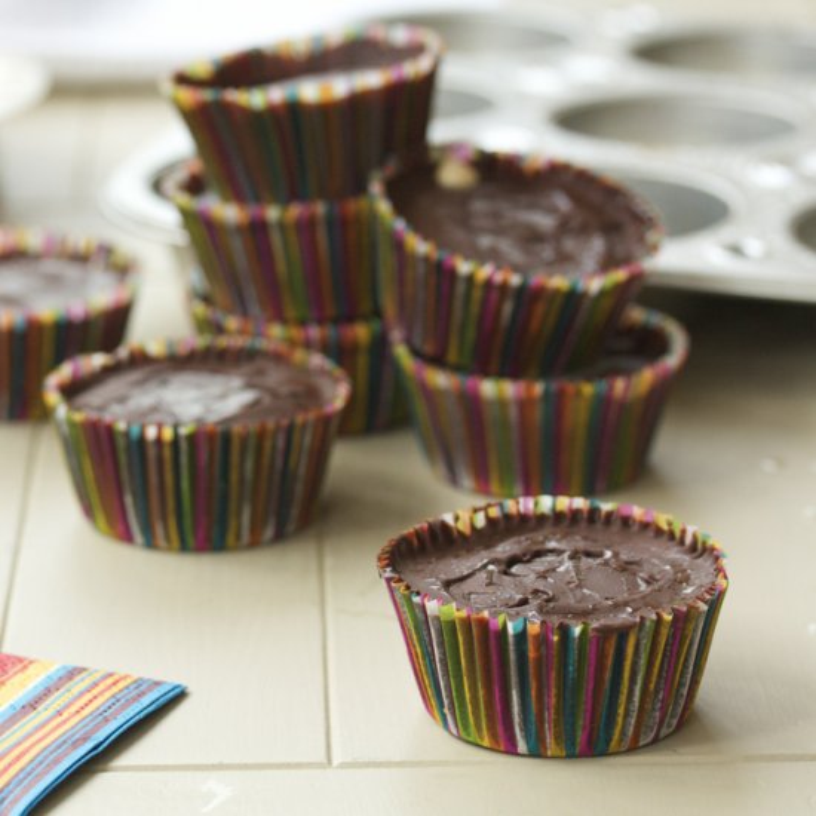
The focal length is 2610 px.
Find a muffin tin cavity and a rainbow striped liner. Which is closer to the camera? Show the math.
Muffin tin cavity: at (672, 120), depth ≈ 78.7 cm
Rainbow striped liner: at (551, 656), depth ≈ 49.4 cm
Comparison: 49.4 < 78.7
Answer: rainbow striped liner
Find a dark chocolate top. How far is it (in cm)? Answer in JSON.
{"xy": [563, 571], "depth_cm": 51.5}
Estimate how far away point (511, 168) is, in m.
0.63
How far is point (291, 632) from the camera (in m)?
0.56
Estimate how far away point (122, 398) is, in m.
0.59
